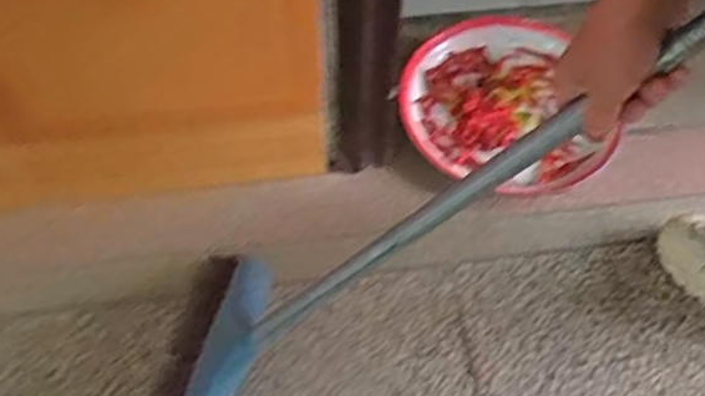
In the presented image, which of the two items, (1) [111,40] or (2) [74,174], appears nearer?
(1) [111,40]

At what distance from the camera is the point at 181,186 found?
43.16 inches

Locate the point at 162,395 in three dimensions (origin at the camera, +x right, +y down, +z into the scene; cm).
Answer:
(-23.3, 24.2, 96.1)

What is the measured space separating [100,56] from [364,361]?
49.0 centimetres

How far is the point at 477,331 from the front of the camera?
0.999 m

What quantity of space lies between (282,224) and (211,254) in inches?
4.24

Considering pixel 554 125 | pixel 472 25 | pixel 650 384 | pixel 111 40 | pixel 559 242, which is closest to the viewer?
pixel 554 125

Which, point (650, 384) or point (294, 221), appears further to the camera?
point (294, 221)

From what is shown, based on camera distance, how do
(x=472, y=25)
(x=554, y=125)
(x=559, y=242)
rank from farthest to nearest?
(x=472, y=25) > (x=559, y=242) > (x=554, y=125)

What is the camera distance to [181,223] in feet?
3.599

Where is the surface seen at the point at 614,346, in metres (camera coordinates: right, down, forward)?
(0.343, 0.195, 0.994)

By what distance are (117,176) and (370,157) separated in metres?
0.348

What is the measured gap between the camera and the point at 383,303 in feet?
3.358

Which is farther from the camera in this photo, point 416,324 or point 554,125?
point 416,324

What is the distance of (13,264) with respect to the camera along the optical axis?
106.6 cm

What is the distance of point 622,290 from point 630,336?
0.066 meters

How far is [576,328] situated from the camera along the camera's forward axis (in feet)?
3.293

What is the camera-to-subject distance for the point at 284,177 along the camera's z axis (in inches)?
44.48

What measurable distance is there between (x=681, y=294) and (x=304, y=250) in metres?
0.523

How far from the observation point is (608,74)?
1.567 feet

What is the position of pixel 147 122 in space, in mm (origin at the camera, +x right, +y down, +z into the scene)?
(-263, -97, 992)

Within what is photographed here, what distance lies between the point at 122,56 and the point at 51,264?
345mm

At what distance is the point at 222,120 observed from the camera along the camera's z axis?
1.036 m
